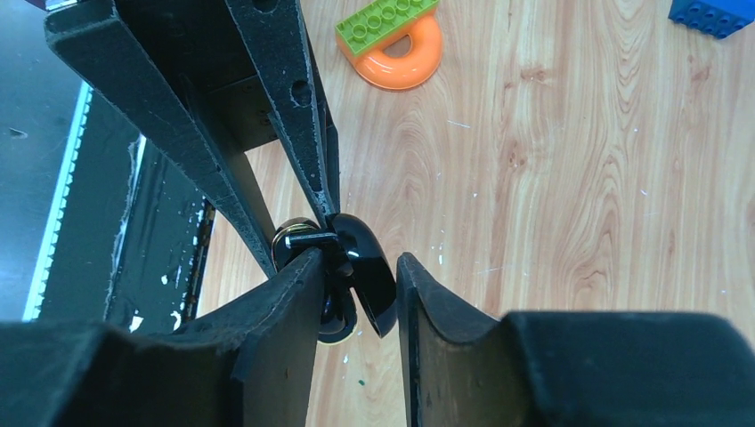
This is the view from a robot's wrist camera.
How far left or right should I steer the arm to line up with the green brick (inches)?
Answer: right by 0.5 inches
